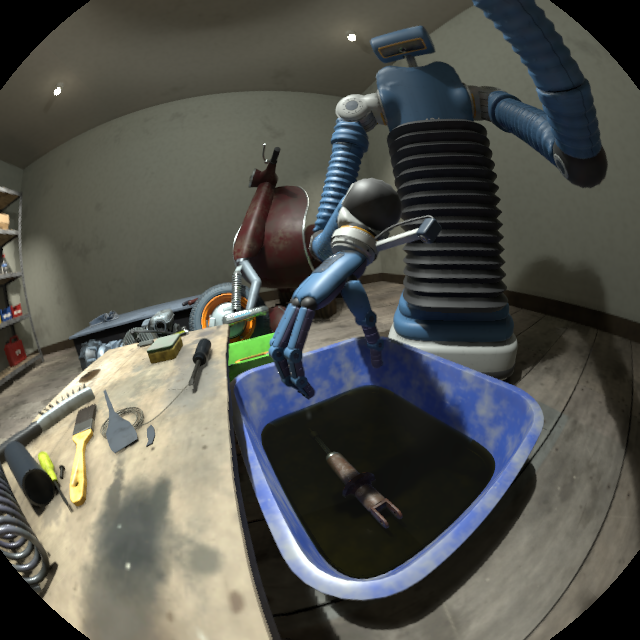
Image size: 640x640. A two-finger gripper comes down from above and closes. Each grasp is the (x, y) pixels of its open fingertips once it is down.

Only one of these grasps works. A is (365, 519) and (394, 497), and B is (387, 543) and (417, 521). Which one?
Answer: A

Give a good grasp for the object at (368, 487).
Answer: [[368, 517], [388, 495]]

